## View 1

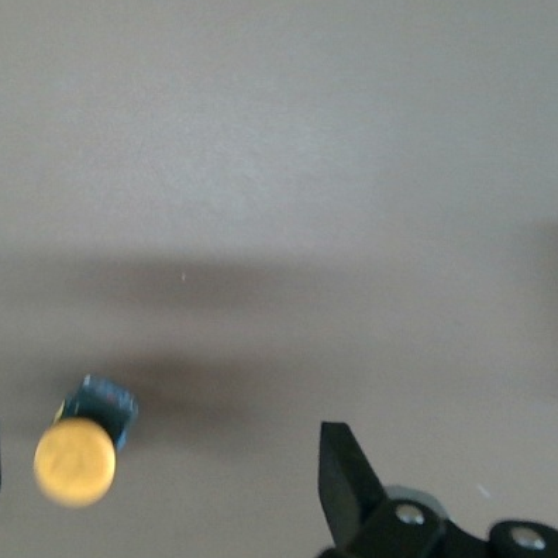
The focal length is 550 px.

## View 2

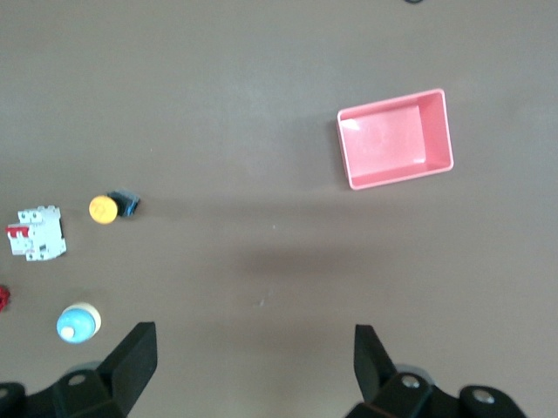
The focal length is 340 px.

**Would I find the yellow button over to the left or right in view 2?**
left

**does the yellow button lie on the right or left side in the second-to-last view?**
left

